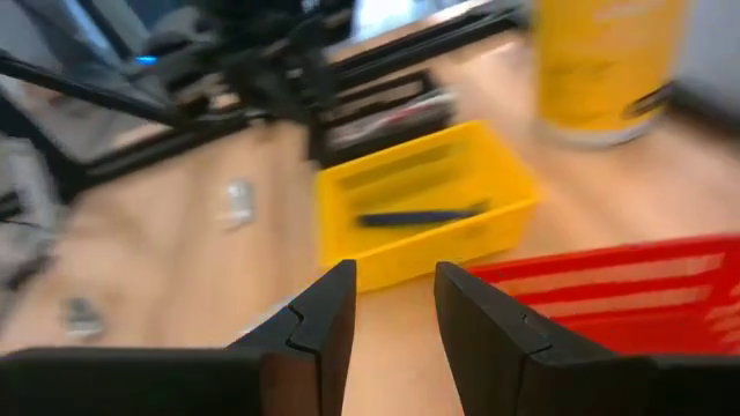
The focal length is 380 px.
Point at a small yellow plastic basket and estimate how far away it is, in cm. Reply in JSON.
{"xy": [451, 171], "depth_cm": 34.9}
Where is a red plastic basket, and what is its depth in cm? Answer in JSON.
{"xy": [645, 296], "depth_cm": 22.6}
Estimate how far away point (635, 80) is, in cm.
29.6
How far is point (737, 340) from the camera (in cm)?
19.9
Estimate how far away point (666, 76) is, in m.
0.305
